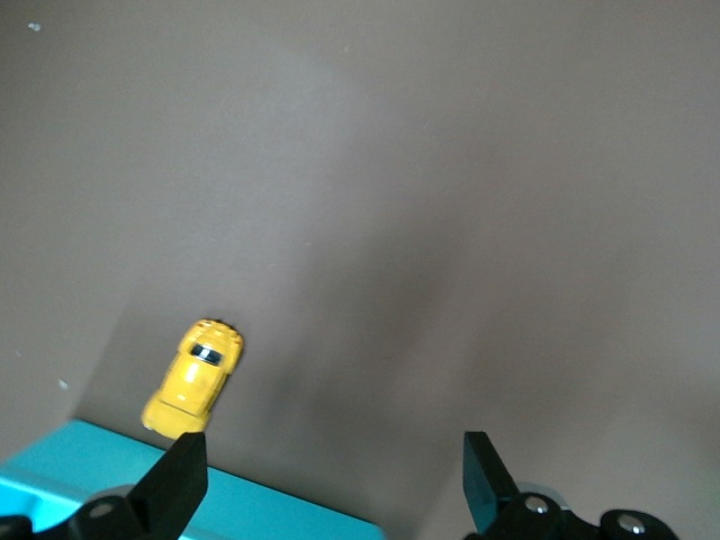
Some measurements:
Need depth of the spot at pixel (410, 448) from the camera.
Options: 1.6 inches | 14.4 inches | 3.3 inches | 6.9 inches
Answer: 14.4 inches
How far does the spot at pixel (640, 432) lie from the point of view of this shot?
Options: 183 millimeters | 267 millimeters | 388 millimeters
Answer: 388 millimeters
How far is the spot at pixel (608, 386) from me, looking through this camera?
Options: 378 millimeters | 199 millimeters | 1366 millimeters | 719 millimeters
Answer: 378 millimeters
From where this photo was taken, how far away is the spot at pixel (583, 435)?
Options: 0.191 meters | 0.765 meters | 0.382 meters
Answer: 0.382 meters
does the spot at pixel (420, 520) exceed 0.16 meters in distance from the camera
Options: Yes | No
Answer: Yes
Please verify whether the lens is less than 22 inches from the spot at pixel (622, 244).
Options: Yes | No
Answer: Yes
